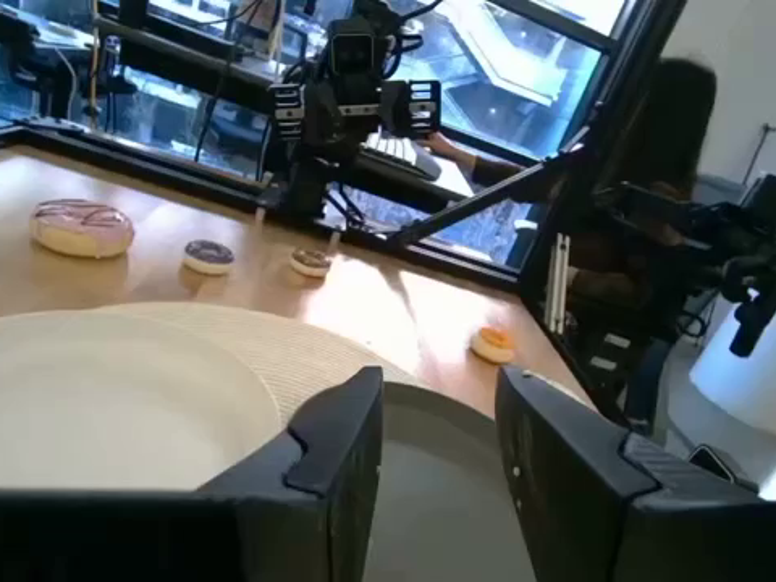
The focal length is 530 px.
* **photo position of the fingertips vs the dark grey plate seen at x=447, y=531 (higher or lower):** higher
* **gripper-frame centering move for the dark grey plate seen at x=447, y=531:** right 1.9 cm, down 17.9 cm
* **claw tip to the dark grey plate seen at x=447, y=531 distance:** 23.2 cm
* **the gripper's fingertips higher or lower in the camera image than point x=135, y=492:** higher
